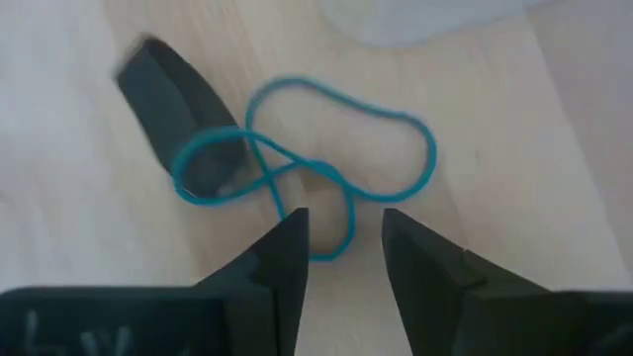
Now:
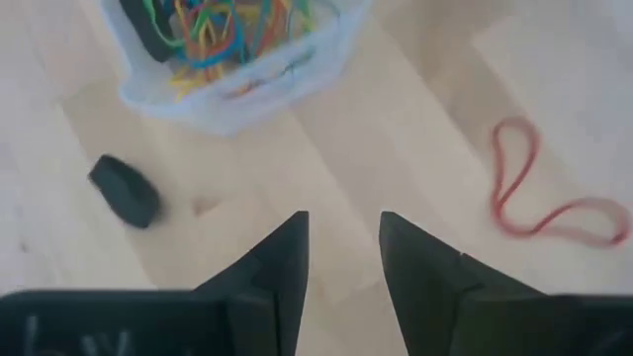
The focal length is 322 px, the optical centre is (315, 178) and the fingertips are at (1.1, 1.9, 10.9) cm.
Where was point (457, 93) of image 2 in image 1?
out of view
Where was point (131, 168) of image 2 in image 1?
[193, 69]
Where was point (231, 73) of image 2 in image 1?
out of view
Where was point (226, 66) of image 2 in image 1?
out of view
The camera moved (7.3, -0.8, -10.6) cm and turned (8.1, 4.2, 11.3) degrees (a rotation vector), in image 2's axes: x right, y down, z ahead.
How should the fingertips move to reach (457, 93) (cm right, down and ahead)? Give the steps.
Same point in image 1: out of view, so can't triangulate
Depth ≈ 23.0 cm
Right of the camera = (x − centre x) × depth ÷ focal length = (457 − 315) × 23.0 ÷ 322 = 10.1 cm
Down from the camera = (y − centre y) × depth ÷ focal length = (93 − 178) × 23.0 ÷ 322 = -6.1 cm
Offset = (right, down, depth) − fingertips = (10.1, -6.1, 23.0) − (1.1, 1.9, 10.9) = (9.0, -8.0, 12.1) cm
Would the fingertips close on that exact spot? no
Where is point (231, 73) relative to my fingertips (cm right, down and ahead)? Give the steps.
Same point in image 1: out of view, so can't triangulate
Depth ≈ 21.6 cm
Right of the camera = (x − centre x) × depth ÷ focal length = (231 − 315) × 21.6 ÷ 322 = -5.6 cm
Down from the camera = (y − centre y) × depth ÷ focal length = (73 − 178) × 21.6 ÷ 322 = -7.0 cm
Offset = (right, down, depth) − fingertips = (-5.6, -7.0, 21.6) − (1.1, 1.9, 10.9) = (-6.7, -8.9, 10.7) cm
Would the fingertips close on that exact spot? no
